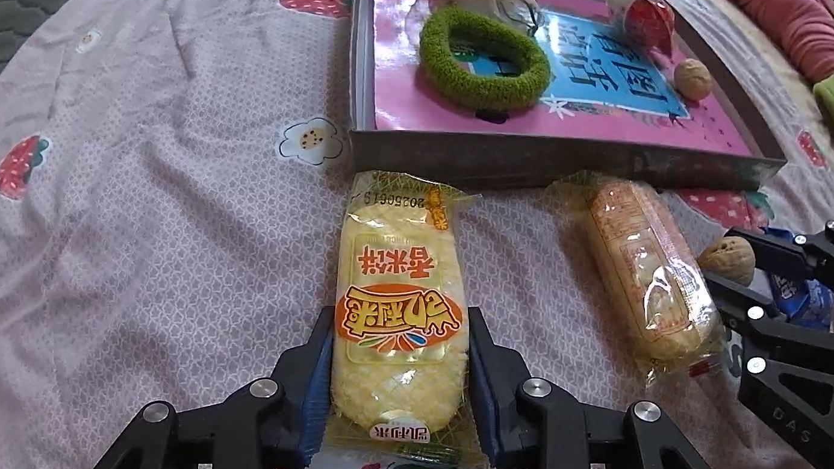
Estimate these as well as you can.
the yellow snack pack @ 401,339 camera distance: 9.8 cm
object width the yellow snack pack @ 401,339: 3.8 cm
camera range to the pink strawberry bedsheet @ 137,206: 13.8 cm
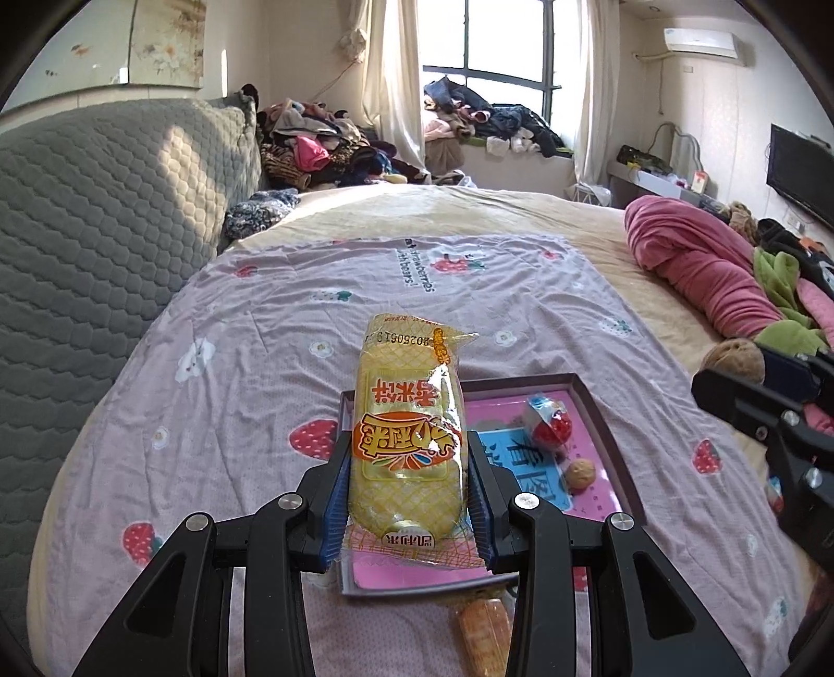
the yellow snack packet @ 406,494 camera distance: 9.2 cm
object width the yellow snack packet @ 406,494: 3.8 cm
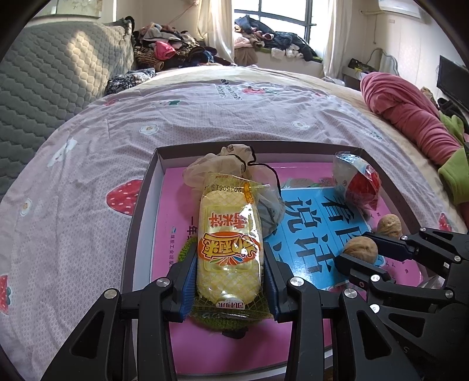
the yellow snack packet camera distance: 9.7 cm
